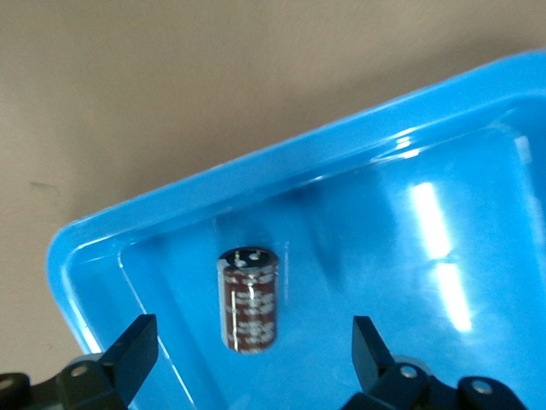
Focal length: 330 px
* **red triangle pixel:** Not in this picture
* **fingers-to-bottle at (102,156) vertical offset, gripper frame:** Bottle not found
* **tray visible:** Y
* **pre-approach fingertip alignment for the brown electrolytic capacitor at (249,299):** 0.1 inches left; 0.8 inches up
